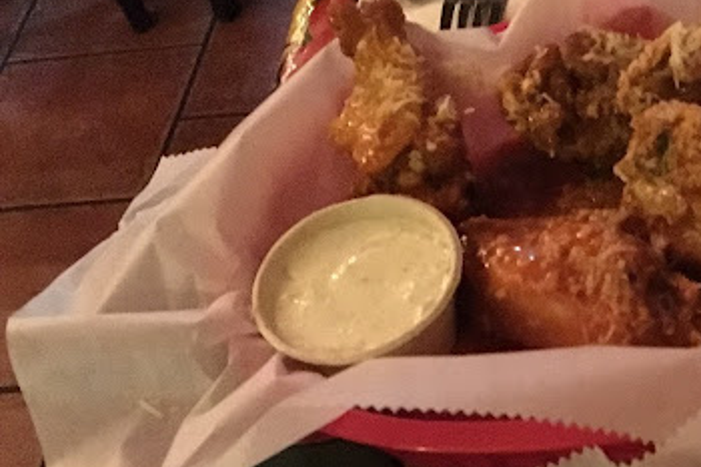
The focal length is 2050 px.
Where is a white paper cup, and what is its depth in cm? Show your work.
Location: (363, 223)
Endpoints: (251, 303), (461, 261)
Apparent span = sqrt((461 - 251)^2 + (303 - 261)^2) = 214 px
Actual span: about 6.3 cm
Depth = focal length * actual span / apparent span = 2050 * 6.3 / 214 = 60.4 cm
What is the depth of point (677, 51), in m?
0.60
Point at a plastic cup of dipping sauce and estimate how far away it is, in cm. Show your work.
Location: (361, 283)
Endpoints: (255, 313), (461, 255)
Apparent span = sqrt((461 - 255)^2 + (313 - 255)^2) = 214 px
Actual span: about 6.2 cm
Depth = focal length * actual span / apparent span = 2050 * 6.2 / 214 = 59.4 cm
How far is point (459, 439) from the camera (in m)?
0.54
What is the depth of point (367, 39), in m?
0.62
